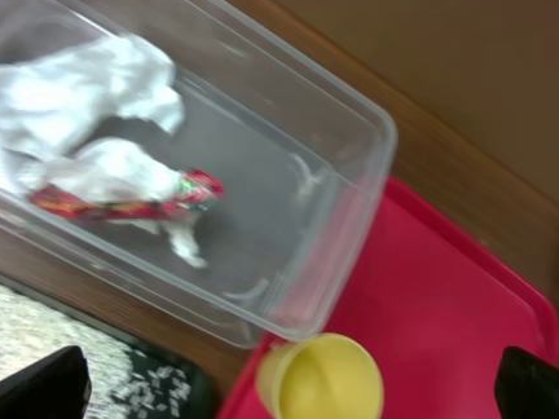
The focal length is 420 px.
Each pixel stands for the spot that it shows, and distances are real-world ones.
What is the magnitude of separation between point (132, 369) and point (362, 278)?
21.2 cm

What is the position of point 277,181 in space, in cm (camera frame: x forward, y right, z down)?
(38.9, -0.1, -2.5)

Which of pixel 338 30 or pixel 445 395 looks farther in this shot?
pixel 338 30

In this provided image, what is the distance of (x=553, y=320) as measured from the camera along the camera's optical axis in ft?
1.462

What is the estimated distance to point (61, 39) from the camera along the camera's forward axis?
35.4 centimetres

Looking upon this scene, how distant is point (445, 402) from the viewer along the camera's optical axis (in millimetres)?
390

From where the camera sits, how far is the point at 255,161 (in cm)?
38.6

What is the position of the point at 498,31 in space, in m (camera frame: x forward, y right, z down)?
(0.367, 0.195, -0.158)

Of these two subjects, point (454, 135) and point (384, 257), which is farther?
point (454, 135)

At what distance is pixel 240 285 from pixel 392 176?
0.659 ft

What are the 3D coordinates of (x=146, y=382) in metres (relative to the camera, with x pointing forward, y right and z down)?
(0.312, -0.099, 0.129)

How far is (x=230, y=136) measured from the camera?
0.383 metres

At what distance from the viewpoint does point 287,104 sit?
35.8 centimetres

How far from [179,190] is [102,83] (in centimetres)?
9.7

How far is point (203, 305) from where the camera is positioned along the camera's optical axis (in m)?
0.337

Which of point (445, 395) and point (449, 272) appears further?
point (449, 272)

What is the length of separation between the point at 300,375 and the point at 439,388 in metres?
0.154

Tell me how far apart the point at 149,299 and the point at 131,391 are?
2.64 inches

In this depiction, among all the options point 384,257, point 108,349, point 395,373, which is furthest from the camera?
point 384,257

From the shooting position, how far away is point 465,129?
18.87 inches

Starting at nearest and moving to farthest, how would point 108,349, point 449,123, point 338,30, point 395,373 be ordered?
point 108,349
point 395,373
point 338,30
point 449,123

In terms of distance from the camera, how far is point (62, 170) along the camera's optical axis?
0.294 meters

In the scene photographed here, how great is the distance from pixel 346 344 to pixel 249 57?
0.748 feet
